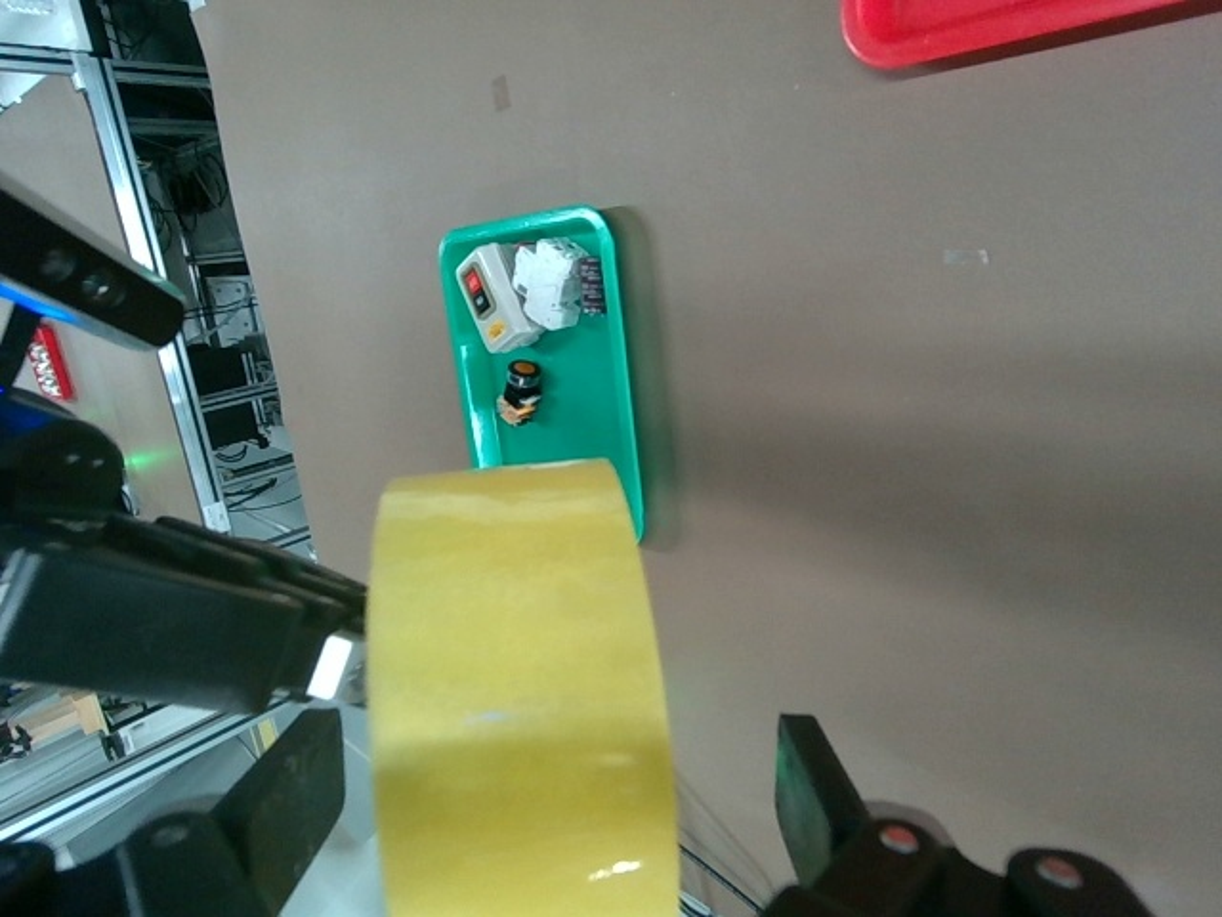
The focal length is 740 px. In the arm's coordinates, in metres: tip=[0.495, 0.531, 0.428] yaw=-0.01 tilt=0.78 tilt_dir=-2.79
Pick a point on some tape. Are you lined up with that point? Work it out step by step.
Tape: pixel (524, 784)
Spot straight below the gripper: (1061, 368)
Offset right in the image ~ 0.024 m (as if seen from straight overhead; perspective puts the point's pixel left of the landing spot)
Offset up in the image ~ 0.023 m (as if seen from straight overhead; perspective puts the point's pixel below the landing spot)
Image right, in the arm's axes = (cos(yaw), sin(yaw)) = (cos(-0.01), sin(-0.01)) = (1.000, -0.010)
Image up, in the arm's axes = (-sin(yaw), cos(yaw)) = (0.010, 1.000)
Move = offset right * image right + offset up * image up = 0.024 * (1.000, -0.010) + 0.023 * (0.010, 1.000) = (0.024, 0.023) m
New position = tip + move = (0.495, 0.531) + (0.024, 0.023) = (0.519, 0.554) m
Length of the move = sqrt(0.024**2 + 0.023**2) = 0.033 m
Lined up (within 0.02 m)? 0.033 >= 0.02, so no
